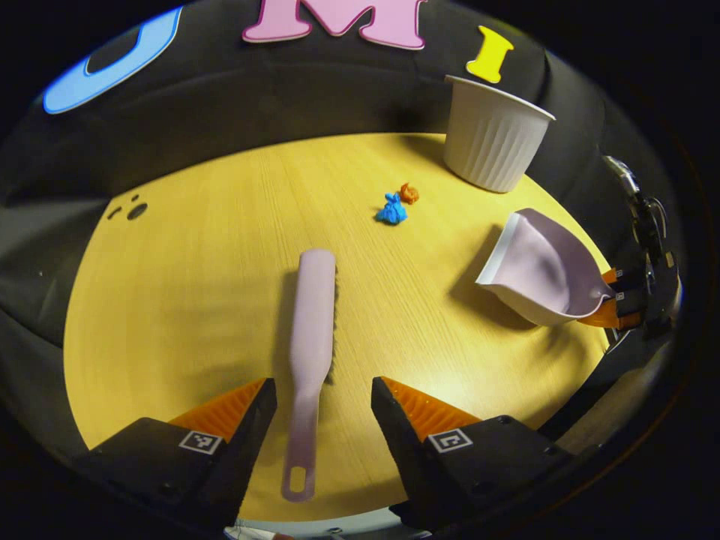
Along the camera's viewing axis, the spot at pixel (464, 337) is 26.1 cm out.
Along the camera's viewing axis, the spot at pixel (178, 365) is 19.5 cm out.
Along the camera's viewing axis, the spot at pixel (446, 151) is 44.9 cm out.
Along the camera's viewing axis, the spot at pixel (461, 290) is 30.1 cm out.
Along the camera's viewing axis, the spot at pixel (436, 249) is 34.4 cm out.
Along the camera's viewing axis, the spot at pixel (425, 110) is 46.5 cm out.
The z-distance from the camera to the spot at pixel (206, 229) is 31.1 cm.
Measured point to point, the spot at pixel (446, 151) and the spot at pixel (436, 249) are 29.4 cm apart.
